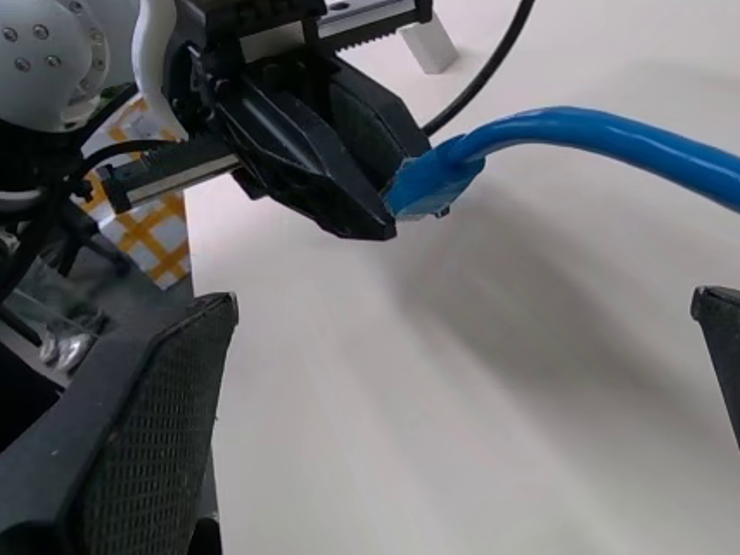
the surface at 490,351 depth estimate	9 inches
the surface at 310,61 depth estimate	8 inches
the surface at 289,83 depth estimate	8 inches
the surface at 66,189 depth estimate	13 inches
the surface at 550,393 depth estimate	8 inches
